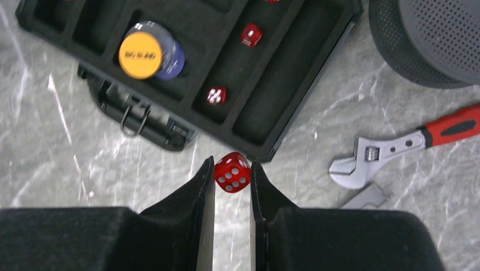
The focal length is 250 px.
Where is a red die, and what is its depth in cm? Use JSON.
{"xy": [252, 33], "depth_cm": 26.4}
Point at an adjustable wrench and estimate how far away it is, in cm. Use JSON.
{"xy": [352, 170], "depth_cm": 31.2}
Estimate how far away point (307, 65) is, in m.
0.282
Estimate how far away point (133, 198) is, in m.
0.352
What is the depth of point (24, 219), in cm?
3.3
